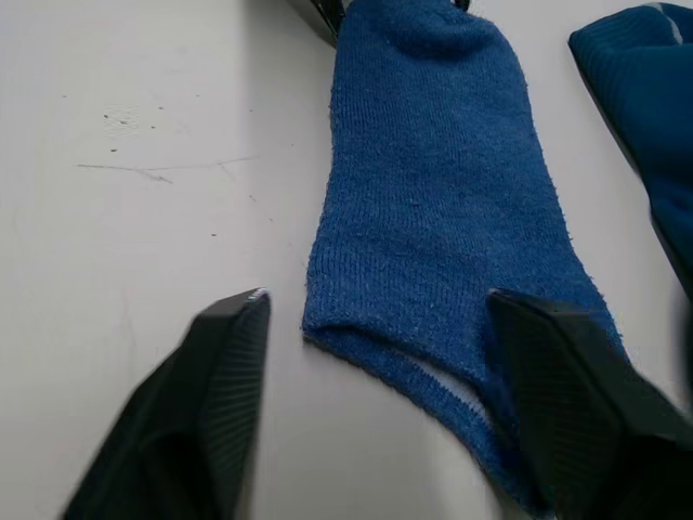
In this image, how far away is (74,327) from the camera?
0.087 meters

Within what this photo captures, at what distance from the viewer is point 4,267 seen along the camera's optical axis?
0.292ft

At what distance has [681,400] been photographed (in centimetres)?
11.6

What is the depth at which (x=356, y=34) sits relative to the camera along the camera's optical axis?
143 millimetres

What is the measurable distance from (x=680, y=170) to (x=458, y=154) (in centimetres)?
9.4

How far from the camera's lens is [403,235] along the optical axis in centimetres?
11.2

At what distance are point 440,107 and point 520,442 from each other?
0.327 ft

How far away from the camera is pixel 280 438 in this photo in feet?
0.286

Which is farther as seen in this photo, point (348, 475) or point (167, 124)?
point (167, 124)

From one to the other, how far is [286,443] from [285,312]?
28 millimetres

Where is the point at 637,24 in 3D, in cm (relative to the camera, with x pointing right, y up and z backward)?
(14.3, 11.6, -20.3)

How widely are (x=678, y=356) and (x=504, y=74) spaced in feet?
0.354

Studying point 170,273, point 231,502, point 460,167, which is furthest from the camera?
point 460,167

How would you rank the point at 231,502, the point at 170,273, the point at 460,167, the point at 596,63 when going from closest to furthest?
the point at 231,502, the point at 170,273, the point at 460,167, the point at 596,63

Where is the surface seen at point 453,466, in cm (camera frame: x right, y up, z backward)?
(2.4, -4.6, -9.3)

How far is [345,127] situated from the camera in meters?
0.127

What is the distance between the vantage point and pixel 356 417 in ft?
0.302

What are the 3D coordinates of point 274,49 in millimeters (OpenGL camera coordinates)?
(-24, 69, -137)

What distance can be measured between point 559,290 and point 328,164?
74 millimetres

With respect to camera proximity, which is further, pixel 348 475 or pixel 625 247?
pixel 625 247

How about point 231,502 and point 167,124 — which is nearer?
point 231,502

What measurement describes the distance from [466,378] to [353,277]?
0.117 feet

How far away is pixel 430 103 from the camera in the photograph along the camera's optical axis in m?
0.135
